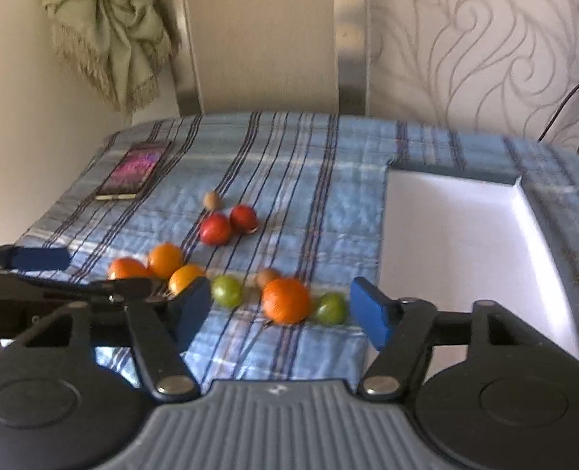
<question>Find the depth of the surface at (94, 76). (in inches) A rough figure will do. Number only.</question>
<answer>19</answer>
<question>Find the depth of the surface at (315, 219). (in inches) A rough figure will do. Number only.</question>
<answer>15</answer>
<question>Find the depth of the surface at (534, 127). (in inches) A rough figure will do. Number only.</question>
<answer>23</answer>
<question>Find the depth of the surface at (493, 295). (in inches) A rough figure will do. Number only.</question>
<answer>11</answer>
<question>Find the depth of the surface at (147, 167). (in inches) A rough figure will do. Number only.</question>
<answer>19</answer>
